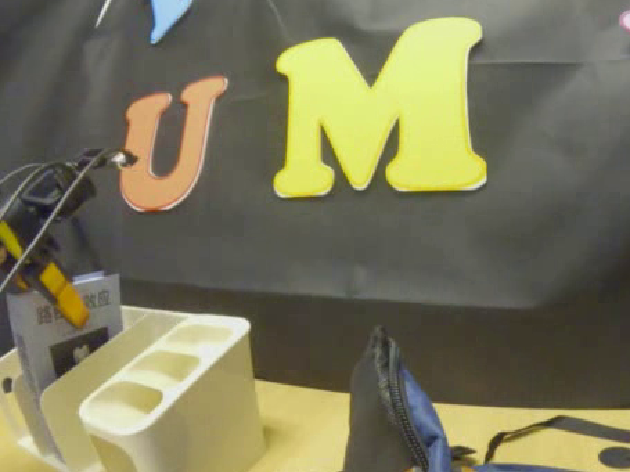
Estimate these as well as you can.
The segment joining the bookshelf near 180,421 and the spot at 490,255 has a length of 44.4 centimeters.
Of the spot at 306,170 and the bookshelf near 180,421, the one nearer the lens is the bookshelf near 180,421.
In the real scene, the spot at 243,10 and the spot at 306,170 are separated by 46.6 centimeters, point to point.
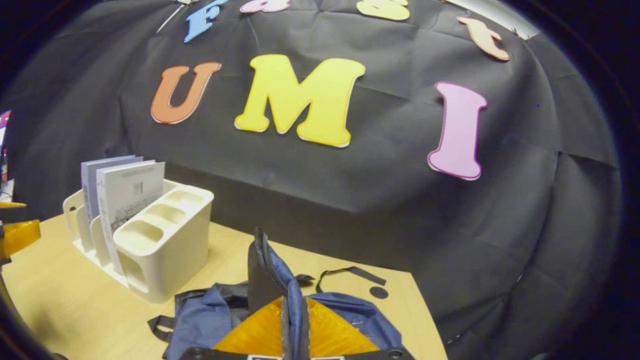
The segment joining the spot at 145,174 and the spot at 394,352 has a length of 50.0 centimeters.
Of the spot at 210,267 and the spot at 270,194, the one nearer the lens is the spot at 210,267.
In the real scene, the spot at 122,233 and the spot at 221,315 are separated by 25.0 centimeters, point to point.
